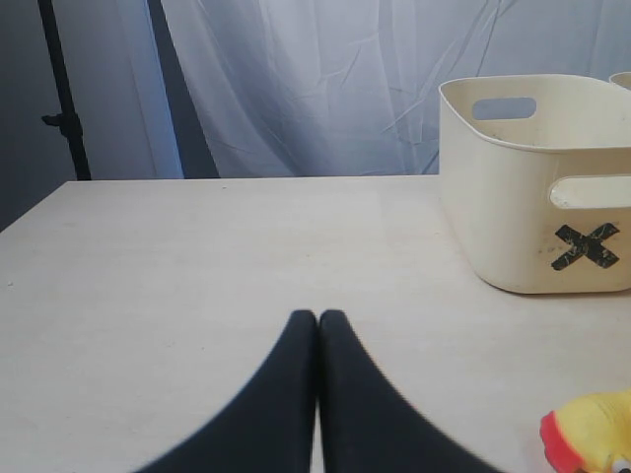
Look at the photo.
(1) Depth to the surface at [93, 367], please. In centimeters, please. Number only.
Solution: 38.6
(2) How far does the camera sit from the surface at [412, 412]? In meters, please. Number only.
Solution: 0.075
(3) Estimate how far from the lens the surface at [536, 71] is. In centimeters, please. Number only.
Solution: 73.5
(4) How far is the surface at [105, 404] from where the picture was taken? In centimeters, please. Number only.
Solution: 35.2
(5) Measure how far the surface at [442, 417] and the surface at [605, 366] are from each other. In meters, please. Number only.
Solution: 0.134
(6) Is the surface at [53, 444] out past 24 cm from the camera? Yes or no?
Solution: yes
